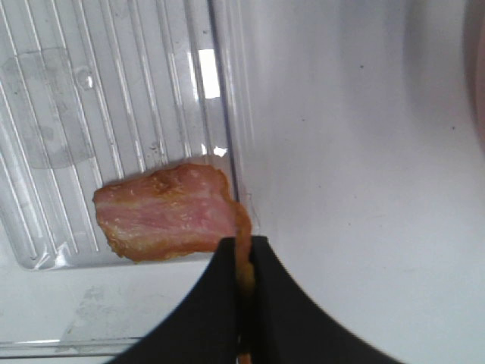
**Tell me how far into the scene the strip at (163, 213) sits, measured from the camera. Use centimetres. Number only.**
17

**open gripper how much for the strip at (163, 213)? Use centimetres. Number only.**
5

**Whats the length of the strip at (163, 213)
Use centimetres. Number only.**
7

